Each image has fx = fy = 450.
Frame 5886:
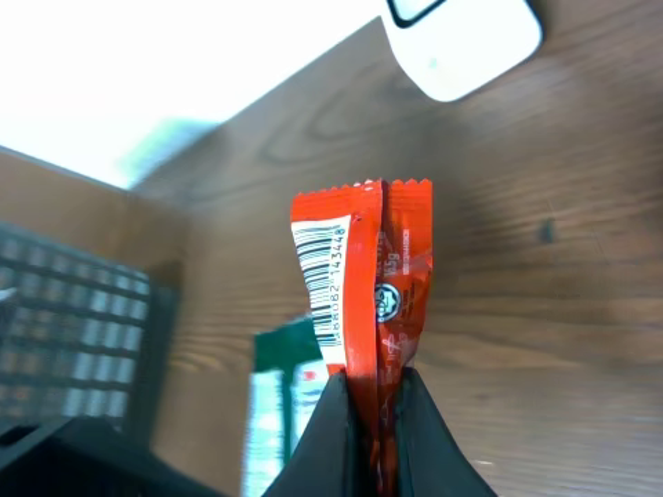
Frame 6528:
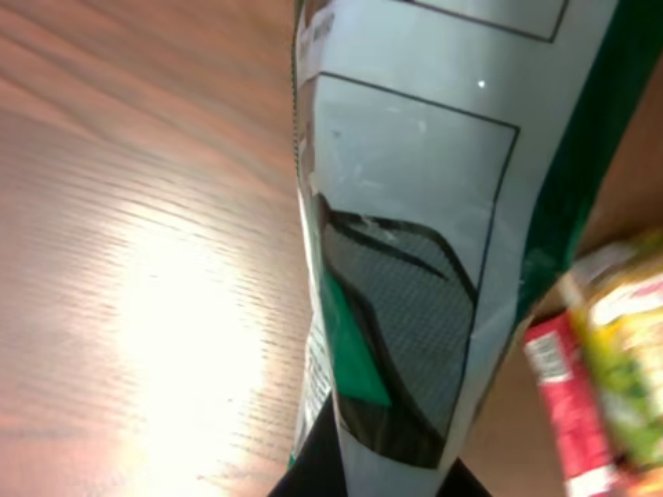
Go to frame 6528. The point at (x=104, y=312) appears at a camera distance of 255 mm.
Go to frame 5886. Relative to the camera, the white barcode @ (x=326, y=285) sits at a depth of 96 mm.
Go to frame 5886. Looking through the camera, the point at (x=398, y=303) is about 92 mm away.
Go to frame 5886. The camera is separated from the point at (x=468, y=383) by 267 mm.
